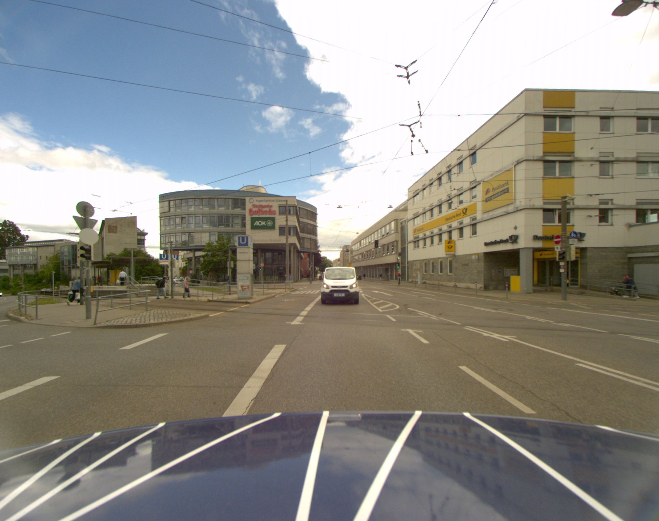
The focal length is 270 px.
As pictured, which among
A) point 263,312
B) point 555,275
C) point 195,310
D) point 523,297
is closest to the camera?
point 263,312

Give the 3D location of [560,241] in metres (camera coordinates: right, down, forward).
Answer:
(13.57, -1.09, 16.32)

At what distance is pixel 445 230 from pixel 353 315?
25.8 metres

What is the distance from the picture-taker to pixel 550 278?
24160mm

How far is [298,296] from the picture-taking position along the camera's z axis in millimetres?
20645

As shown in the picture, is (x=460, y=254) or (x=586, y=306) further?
(x=460, y=254)

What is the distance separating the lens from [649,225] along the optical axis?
19662mm

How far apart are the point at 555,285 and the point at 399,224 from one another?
28378mm

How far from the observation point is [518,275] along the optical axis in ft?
82.5

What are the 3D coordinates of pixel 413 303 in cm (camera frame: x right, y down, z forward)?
(457, 240, 1489)

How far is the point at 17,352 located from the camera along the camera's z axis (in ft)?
20.0

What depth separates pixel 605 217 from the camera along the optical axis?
21.7 m

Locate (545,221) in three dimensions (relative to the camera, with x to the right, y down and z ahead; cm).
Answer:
(1574, -277, 2038)

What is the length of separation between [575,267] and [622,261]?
5.04 m

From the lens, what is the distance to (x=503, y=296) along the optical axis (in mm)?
19201

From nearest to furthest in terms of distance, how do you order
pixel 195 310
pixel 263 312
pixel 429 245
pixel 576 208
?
pixel 263 312 < pixel 195 310 < pixel 576 208 < pixel 429 245

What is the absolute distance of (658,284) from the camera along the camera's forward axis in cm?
1902

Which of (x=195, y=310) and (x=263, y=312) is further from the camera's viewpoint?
(x=195, y=310)

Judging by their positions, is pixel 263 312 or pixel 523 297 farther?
pixel 523 297

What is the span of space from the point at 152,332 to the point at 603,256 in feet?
93.8

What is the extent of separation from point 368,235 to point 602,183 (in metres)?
56.4

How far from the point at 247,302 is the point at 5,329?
8986 mm

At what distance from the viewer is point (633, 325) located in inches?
349
